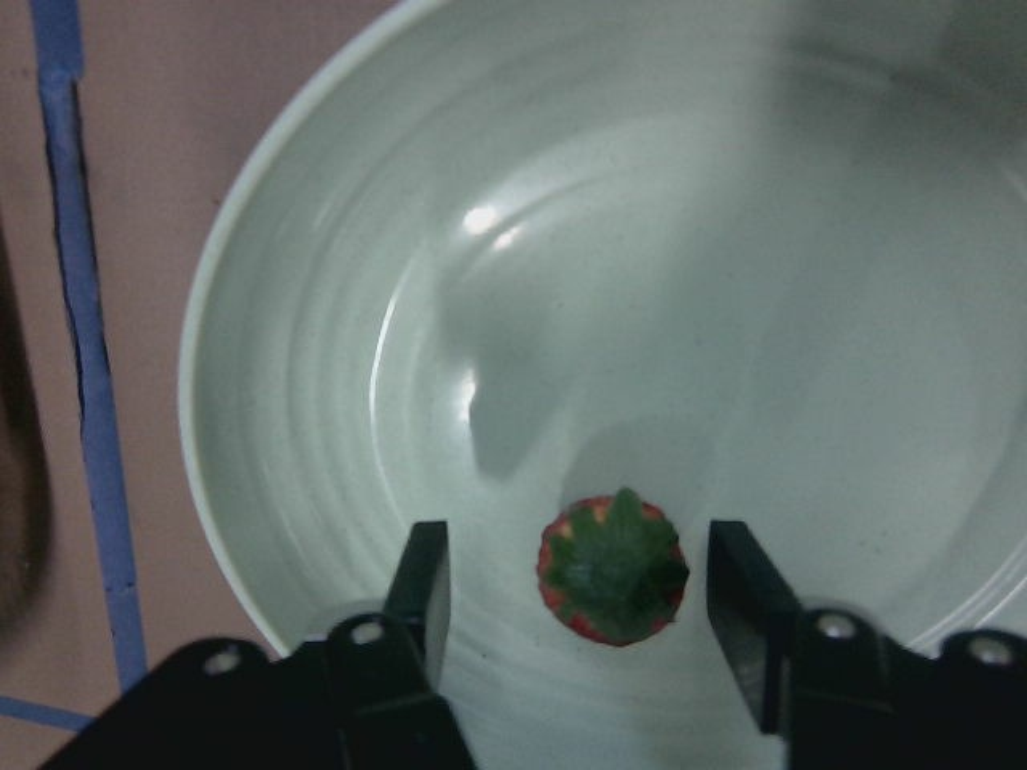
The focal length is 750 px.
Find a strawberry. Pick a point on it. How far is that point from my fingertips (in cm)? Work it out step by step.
Where the fingertips would meet: pixel (580, 564), depth ≈ 15.9 cm
Strawberry: pixel (612, 570), depth ≈ 14.9 cm
Ahead = object depth − fingertip depth = 14.9 − 15.9 = -1.0 cm
Right of the fingertips ≈ 0.6 cm
Down from the fingertips ≈ -0.1 cm
Total distance = √(ahead² + right² + down²) = √((-1.0)² + 0.6² + (-0.1)²) = 1.2 cm
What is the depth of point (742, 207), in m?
0.13
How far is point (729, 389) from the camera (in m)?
0.15
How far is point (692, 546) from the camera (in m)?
0.17
